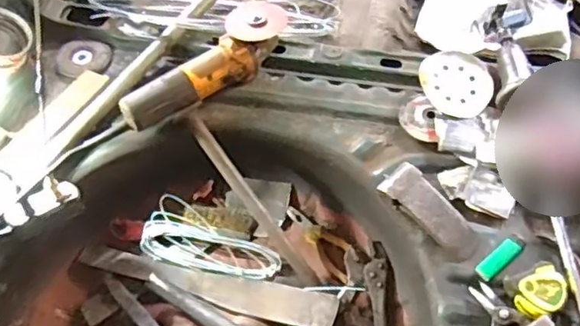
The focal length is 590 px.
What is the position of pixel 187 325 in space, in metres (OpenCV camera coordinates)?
(-0.152, 0.245, 0.938)

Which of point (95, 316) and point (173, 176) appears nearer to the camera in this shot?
point (95, 316)

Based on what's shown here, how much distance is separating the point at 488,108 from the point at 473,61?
90 millimetres

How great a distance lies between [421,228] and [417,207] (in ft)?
0.107

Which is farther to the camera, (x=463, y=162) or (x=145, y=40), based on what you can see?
(x=145, y=40)

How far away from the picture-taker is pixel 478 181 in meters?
0.856

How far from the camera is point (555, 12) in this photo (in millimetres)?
1390

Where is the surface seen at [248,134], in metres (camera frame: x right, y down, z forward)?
(-0.064, -0.045, 0.955)

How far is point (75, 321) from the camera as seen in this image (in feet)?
3.271

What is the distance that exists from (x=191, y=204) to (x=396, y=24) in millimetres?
691

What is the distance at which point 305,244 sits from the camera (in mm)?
987

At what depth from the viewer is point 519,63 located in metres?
0.915

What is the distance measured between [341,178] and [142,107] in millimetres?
320

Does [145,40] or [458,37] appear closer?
[145,40]

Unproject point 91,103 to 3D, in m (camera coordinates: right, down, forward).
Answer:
(-0.306, -0.095, 0.972)

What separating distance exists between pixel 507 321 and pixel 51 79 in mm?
810

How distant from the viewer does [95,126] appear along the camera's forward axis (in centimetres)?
96.2

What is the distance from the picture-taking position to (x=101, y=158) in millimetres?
958

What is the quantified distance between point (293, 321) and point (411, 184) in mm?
271

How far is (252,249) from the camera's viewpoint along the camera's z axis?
3.216 ft

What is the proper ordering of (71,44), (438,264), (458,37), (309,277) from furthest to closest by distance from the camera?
(458,37) → (71,44) → (309,277) → (438,264)

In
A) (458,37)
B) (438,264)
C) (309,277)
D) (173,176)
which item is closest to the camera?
(438,264)

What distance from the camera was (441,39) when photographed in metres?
1.377
